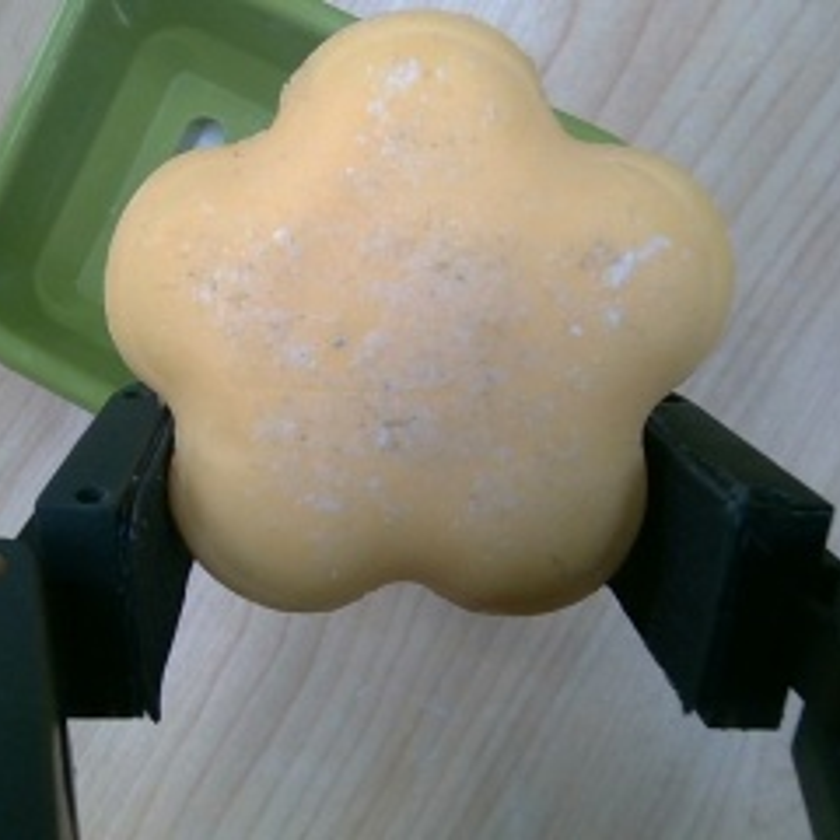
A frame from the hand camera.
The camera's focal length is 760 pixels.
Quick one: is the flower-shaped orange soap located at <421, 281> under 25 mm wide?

Nope

